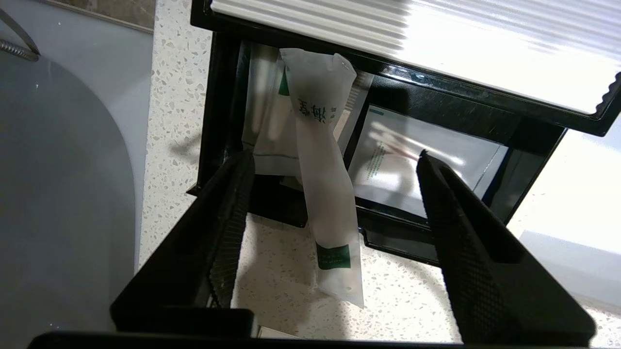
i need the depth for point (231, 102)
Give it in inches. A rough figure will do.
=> I'd estimate 8 in.
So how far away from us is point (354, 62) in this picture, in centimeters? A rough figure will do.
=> I'd say 16 cm.
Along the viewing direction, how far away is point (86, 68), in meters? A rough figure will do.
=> The depth is 0.48 m.
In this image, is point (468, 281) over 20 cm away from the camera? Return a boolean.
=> False
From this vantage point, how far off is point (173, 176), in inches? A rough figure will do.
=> The camera is 11 in from point (173, 176).
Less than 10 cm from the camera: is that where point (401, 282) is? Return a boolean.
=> False
